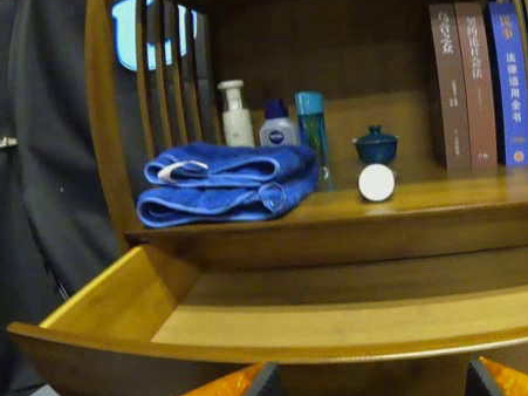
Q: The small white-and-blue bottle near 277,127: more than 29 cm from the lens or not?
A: yes
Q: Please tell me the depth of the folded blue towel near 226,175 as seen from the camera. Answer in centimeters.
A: approximately 40.9 cm
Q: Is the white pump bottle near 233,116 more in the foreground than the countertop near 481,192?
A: no
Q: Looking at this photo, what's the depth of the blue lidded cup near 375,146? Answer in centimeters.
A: approximately 53.5 cm
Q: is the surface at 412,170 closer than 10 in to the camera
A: no
